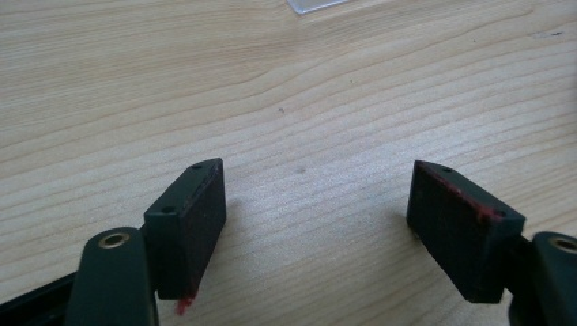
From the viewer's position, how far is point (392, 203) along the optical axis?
0.179m

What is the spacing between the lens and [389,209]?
176mm
